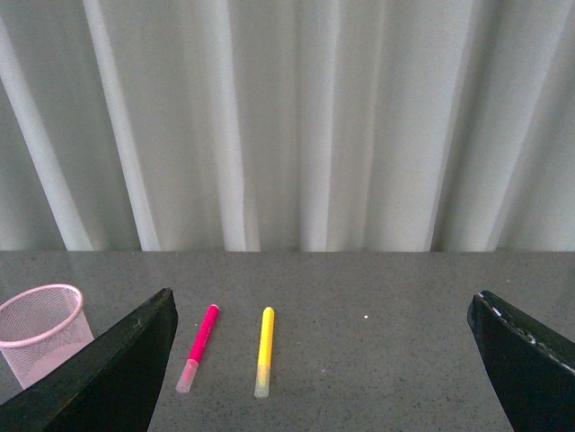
Based on the wrist camera, what up or down move of the end effector aligns it with the pink pen located at (199,346) in cm? Leave out the unit. Positive means down.
=> 29.2
Lateral shift needed to align the end effector with the pink pen located at (199,346) in cm? Leave out the unit. Count right as positive.
=> -12.1
The pink pen located at (199,346): still ahead of the fingertips after they advance 40 centimeters in the direction they face? Answer yes or no.
=> No
